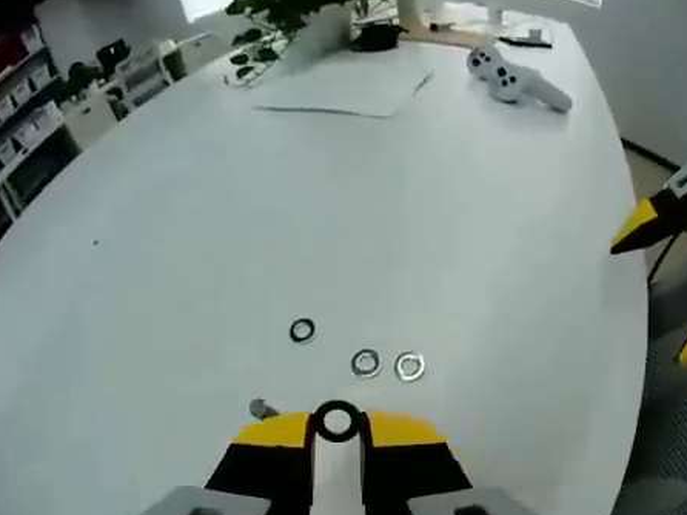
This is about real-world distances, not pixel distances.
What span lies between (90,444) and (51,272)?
307 millimetres

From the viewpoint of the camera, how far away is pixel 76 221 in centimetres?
41.4

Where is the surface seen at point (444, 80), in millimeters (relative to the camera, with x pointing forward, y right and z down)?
(473, 171, -297)

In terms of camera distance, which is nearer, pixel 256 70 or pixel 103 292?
pixel 103 292

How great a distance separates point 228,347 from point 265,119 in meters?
0.374

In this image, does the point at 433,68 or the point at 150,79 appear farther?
the point at 150,79

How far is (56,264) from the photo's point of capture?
0.348m

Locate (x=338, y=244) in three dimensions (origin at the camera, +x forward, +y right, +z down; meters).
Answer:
(0.271, -0.004, -0.011)

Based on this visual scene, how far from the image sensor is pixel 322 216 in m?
0.296

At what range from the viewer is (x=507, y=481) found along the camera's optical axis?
135 millimetres

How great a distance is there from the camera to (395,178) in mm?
315

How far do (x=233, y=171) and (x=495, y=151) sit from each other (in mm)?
311

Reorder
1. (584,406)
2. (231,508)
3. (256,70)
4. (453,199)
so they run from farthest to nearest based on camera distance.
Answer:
(256,70) → (453,199) → (584,406) → (231,508)

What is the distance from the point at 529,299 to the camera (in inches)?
8.15

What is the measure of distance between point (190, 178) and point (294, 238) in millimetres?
217

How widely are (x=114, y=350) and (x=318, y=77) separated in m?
0.563

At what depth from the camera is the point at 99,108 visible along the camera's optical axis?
1822mm

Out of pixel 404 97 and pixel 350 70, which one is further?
pixel 350 70

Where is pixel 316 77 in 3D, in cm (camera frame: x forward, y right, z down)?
(56.1, -4.9, -34.7)

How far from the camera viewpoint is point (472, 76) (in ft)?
1.572

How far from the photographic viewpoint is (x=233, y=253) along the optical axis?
0.934ft

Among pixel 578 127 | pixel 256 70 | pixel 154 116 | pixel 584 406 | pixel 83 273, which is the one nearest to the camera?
pixel 584 406

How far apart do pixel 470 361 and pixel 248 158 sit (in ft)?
1.138
